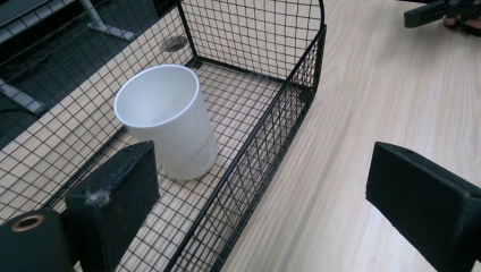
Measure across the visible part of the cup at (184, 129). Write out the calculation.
Actual span ≈ 11.8 cm
Edge pixels: (137, 73), (213, 163)
Span in the image = √((213 − 137)² + (163 − 73)²) = 118 px
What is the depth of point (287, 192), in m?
0.254
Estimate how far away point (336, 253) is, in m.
0.215
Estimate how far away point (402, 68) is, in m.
0.339
